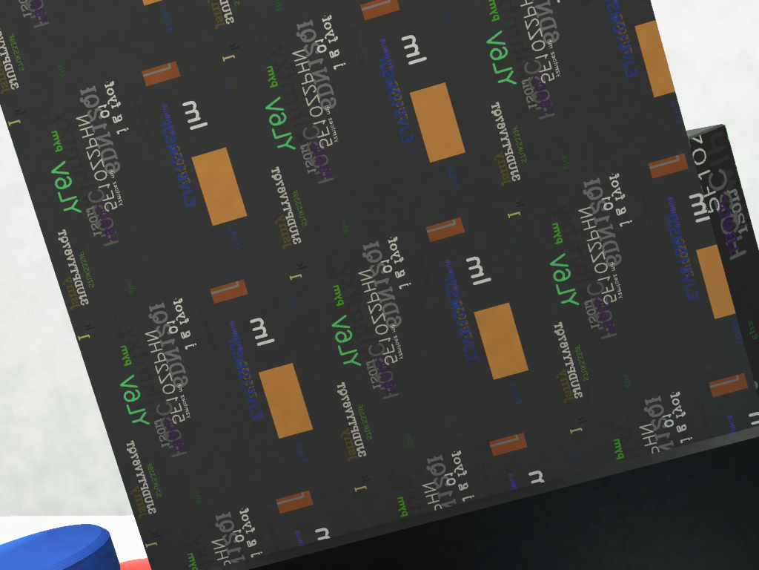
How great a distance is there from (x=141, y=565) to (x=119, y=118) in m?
0.197

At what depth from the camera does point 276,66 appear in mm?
521

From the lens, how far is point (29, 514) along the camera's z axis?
11.272 ft

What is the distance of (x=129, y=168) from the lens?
52.9cm

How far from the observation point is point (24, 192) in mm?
3352

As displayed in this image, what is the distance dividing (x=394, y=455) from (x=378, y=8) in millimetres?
135

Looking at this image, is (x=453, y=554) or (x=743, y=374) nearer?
(x=453, y=554)

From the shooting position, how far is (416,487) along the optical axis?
53.8cm

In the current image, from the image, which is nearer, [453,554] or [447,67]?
[453,554]

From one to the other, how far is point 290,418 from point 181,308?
47mm

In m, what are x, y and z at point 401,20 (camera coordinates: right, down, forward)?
(0.006, -0.078, 0.516)

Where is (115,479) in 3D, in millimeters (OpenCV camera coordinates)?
(-516, 380, 3429)

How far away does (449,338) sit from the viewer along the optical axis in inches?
20.86

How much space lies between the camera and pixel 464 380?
20.93 inches

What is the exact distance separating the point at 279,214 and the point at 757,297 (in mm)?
214

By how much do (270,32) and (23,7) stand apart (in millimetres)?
74

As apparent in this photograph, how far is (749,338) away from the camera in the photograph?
64.9 centimetres

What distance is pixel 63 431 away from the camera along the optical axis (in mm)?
3415

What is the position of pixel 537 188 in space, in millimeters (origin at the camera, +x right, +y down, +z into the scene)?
(47, -28, 521)

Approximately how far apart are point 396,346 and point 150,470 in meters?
0.087
